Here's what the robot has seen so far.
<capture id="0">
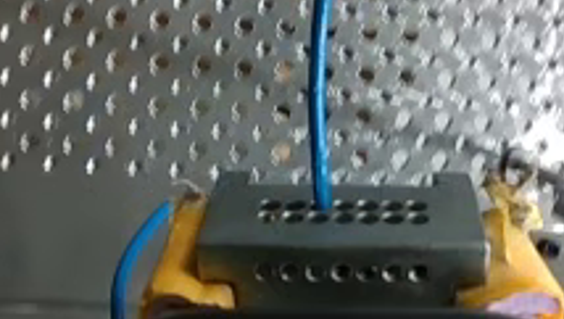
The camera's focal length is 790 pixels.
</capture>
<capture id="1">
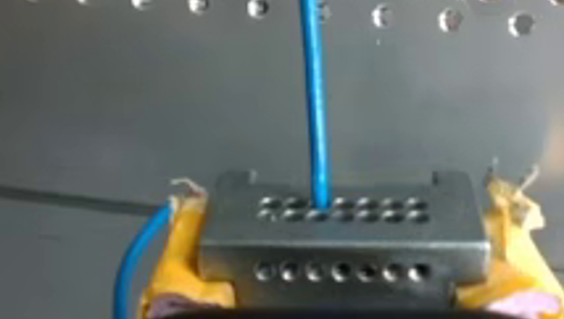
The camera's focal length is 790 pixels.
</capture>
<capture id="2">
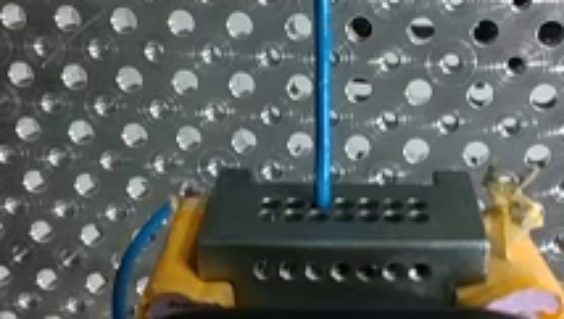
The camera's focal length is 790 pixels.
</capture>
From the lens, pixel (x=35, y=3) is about 28.5 cm away.
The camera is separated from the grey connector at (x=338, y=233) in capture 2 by 12.2 cm.
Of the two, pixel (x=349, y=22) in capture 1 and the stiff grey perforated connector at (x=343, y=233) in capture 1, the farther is pixel (x=349, y=22) in capture 1.
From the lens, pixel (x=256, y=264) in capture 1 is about 12.2 cm away.
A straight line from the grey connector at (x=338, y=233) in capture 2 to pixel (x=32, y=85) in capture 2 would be 20.2 cm long.
